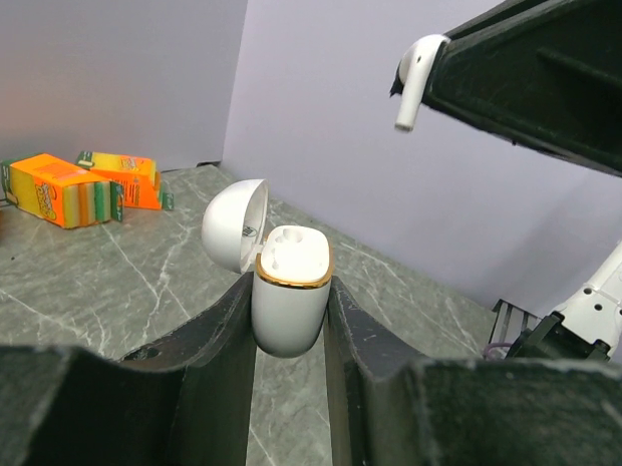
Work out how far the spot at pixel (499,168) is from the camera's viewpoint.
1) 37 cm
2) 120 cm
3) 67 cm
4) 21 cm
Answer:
3)
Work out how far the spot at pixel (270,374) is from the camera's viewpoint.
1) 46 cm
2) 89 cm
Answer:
1)
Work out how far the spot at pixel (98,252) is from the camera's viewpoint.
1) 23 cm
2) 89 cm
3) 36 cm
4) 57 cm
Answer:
4)
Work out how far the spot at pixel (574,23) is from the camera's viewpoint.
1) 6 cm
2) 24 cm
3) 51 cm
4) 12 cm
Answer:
4)
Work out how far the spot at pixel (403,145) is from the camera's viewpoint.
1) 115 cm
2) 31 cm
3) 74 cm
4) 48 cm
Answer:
3)
